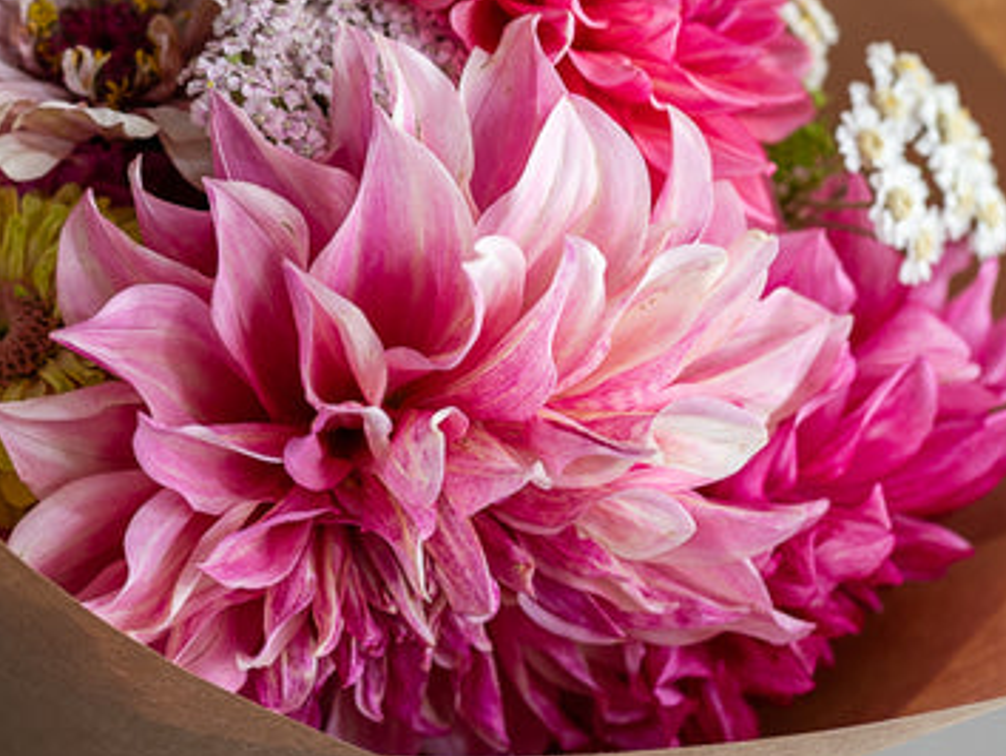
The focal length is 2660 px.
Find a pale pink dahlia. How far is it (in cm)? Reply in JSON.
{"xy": [422, 407], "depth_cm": 43.1}
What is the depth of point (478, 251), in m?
0.419
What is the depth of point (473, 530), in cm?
42.7
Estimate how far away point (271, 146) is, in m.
0.434
